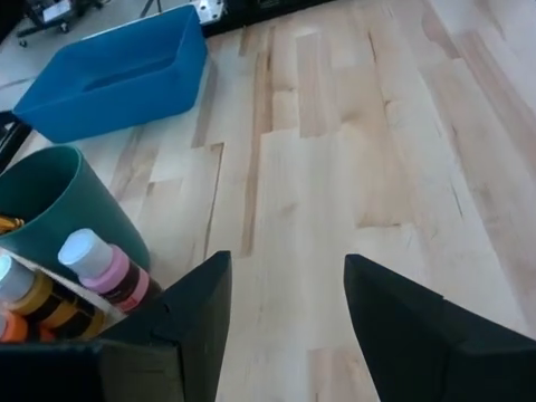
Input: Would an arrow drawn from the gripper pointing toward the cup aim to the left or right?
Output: left
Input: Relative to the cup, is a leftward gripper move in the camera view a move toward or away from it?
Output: toward
